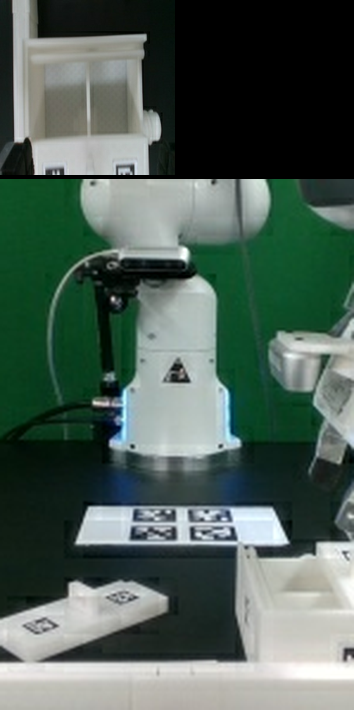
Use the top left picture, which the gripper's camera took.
Measured from the camera, the round knob near (151, 123) is 15.2 centimetres away.
The round knob near (151, 123) is roughly 2.4 centimetres across.
